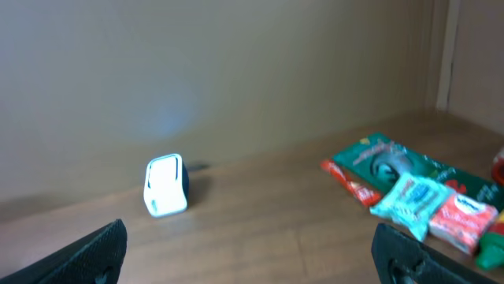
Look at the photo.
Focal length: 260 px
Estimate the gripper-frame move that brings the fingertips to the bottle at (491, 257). 0.298 m right / 0.191 m down / 0.157 m forward
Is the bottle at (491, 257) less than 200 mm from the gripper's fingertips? nope
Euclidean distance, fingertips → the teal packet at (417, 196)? around 0.428 m
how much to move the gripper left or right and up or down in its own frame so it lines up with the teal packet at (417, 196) 0.275 m right / 0.183 m down
